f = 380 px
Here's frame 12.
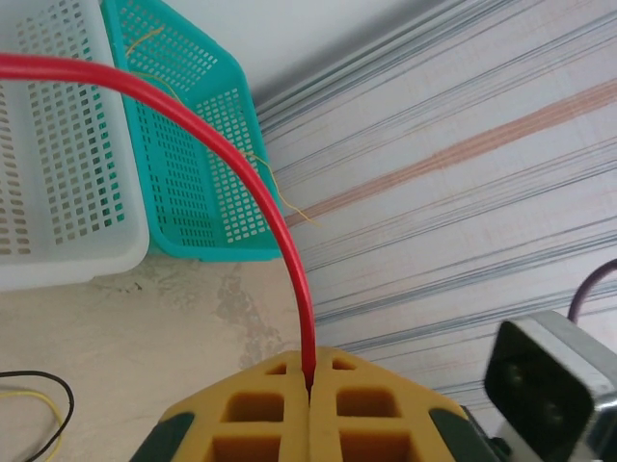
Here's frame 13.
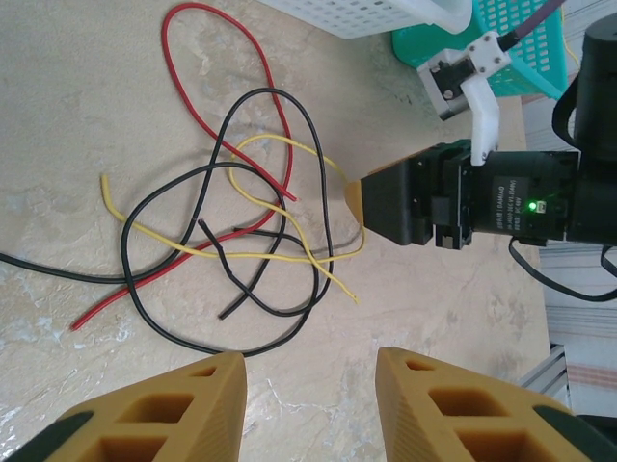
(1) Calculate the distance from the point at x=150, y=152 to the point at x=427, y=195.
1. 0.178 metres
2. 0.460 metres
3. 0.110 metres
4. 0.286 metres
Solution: 1
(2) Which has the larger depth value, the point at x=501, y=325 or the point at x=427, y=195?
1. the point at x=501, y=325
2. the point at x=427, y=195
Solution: 1
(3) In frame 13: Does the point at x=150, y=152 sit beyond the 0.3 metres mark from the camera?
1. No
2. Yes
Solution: 1
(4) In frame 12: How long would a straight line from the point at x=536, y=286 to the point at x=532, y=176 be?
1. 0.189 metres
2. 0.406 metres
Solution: 1
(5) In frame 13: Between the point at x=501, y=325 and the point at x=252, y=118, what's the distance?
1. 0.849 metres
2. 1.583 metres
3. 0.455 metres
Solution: 3
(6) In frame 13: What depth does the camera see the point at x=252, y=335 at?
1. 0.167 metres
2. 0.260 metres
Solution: 2
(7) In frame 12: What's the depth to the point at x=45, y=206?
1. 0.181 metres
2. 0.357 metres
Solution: 2
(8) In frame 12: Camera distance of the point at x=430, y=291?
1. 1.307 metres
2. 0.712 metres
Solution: 2
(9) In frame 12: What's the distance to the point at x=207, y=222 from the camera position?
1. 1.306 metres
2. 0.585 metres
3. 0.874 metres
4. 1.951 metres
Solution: 2
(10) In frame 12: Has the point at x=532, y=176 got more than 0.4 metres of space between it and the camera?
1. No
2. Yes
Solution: 2
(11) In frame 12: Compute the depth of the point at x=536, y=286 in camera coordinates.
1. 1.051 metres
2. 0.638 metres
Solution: 2
